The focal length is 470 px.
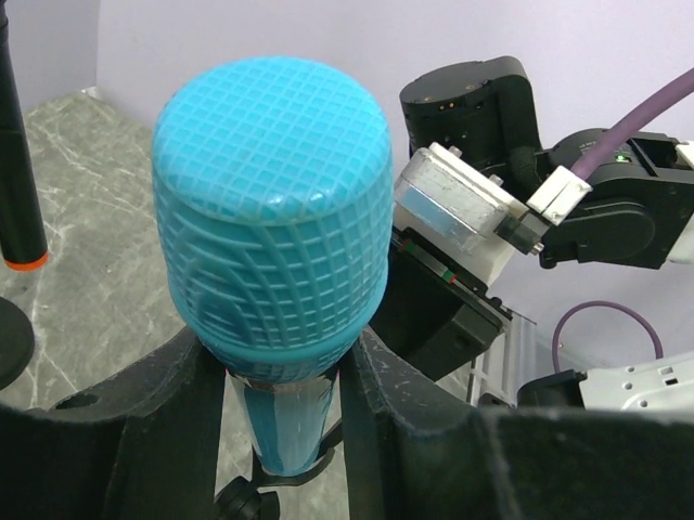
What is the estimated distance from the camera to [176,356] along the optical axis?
0.319 feet

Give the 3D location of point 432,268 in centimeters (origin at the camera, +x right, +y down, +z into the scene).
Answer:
(4.0, 0.4, 22.6)

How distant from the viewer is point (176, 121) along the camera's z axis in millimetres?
66

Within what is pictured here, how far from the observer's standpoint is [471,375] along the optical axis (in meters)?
0.62

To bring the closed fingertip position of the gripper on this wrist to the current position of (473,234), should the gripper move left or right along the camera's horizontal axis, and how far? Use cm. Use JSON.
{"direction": "right", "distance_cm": 6.6}

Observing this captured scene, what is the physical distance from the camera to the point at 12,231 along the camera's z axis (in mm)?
316

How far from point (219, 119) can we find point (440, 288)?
175 millimetres

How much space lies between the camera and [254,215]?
2.37 inches

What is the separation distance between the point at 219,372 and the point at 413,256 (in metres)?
0.13

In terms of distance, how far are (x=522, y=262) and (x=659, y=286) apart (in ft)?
0.57

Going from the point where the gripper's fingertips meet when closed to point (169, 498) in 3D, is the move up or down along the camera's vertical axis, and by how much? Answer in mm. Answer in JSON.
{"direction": "down", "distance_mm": 23}

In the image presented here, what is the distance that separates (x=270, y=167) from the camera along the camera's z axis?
0.205 ft

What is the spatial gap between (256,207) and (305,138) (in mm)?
14

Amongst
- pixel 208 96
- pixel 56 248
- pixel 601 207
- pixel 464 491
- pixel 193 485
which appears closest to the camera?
pixel 464 491

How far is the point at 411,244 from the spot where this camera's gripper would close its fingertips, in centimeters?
9.9

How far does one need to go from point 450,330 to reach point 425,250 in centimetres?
4.0

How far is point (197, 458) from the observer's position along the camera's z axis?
0.323 ft

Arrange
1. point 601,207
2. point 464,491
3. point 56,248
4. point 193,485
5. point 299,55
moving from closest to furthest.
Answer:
point 464,491 → point 193,485 → point 601,207 → point 56,248 → point 299,55

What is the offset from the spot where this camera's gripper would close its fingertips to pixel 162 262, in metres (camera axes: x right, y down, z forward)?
(-0.198, -0.015, 0.384)

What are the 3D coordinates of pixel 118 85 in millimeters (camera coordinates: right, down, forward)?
(-366, -281, 719)

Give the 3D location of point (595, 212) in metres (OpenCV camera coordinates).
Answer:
(0.130, -0.025, 0.257)

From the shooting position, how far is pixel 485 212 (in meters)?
0.18

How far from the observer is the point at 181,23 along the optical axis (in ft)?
2.09

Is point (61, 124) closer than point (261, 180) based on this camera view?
No

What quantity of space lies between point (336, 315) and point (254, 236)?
24mm

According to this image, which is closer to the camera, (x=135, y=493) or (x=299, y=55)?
(x=135, y=493)

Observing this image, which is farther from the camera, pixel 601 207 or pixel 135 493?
pixel 601 207
